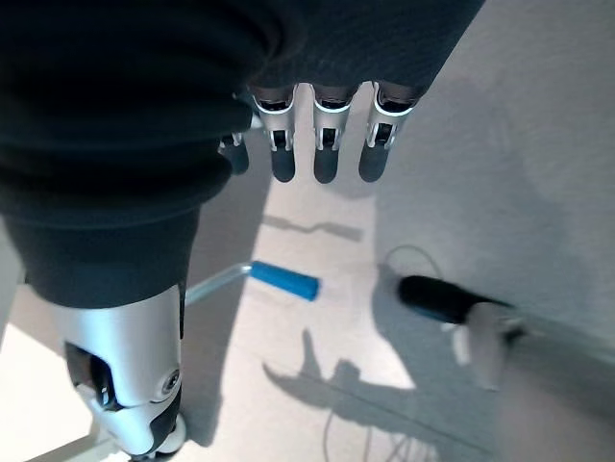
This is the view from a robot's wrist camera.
Along the camera's viewing axis, the spot at (406, 295) is 557 mm out.
Of the spot at (283, 115) and the spot at (389, 418), the more remote from the camera is the spot at (389, 418).
The spot at (503, 88) appears at a camera distance of 516 mm.
The spot at (278, 251) has a depth from the camera of 623 mm.
The estimated distance from the spot at (389, 418) to the spot at (283, 115) is 600 mm.
